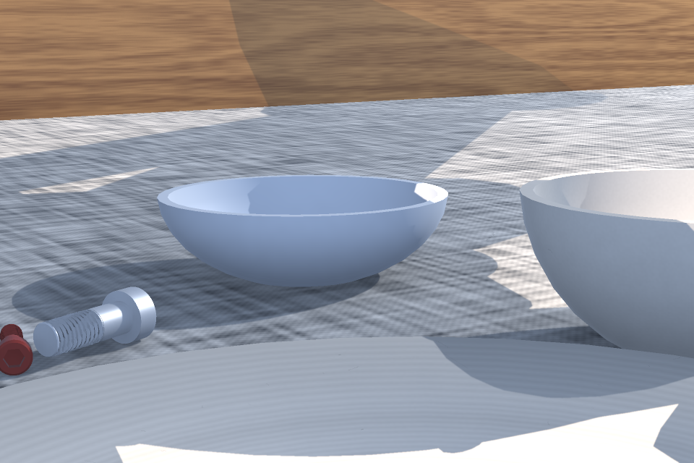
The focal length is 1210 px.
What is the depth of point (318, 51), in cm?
105.2
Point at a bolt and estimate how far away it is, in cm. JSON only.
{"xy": [14, 351], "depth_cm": 25.4}
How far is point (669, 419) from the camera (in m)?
0.191
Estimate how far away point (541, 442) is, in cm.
19.2
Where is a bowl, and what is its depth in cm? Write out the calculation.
Pixel: (303, 237)
Endpoints: (170, 231), (434, 231)
Size in the image = 434 - 170 = 264 px
True size: about 7.3 cm
Depth = focal length * true size / size in the image = 1210 * 7.3 / 264 = 33.5 cm
